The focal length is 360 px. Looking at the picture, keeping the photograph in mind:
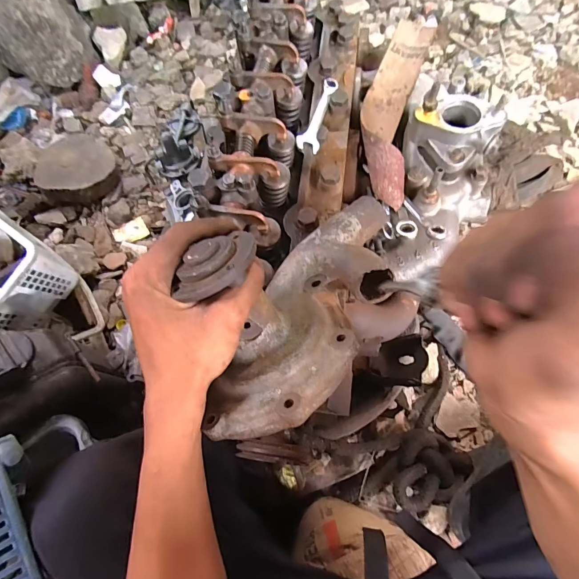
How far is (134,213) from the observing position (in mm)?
1085

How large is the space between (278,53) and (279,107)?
60mm

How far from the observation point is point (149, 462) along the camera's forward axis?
0.22 m

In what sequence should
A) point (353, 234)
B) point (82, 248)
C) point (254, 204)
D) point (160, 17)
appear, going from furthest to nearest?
point (160, 17) > point (82, 248) > point (254, 204) > point (353, 234)

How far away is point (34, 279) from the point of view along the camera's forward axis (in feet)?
2.17

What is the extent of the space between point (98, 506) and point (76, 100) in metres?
1.36

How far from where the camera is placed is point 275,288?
30.8 cm

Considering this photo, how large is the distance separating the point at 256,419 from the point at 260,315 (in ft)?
0.23

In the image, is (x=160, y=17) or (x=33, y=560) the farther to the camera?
(x=160, y=17)

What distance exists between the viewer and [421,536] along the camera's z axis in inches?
16.91

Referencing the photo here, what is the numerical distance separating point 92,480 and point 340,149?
0.41 meters

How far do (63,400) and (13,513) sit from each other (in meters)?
0.25

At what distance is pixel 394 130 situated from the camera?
0.44m

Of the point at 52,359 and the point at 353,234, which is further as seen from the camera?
the point at 52,359

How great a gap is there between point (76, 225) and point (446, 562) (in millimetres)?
1169

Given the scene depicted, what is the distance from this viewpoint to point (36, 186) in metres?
1.04

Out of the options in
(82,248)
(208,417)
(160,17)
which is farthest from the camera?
(160,17)

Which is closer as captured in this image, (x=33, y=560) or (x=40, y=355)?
(x=33, y=560)

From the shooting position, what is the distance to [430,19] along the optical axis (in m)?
1.37

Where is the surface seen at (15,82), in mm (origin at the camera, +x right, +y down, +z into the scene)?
(-880, -656, 1191)

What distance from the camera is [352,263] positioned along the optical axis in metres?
0.27

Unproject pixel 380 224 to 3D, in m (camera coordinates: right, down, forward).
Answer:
(0.083, -0.058, 0.335)

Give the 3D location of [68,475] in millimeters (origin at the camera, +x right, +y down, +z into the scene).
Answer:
(-188, 159, 286)
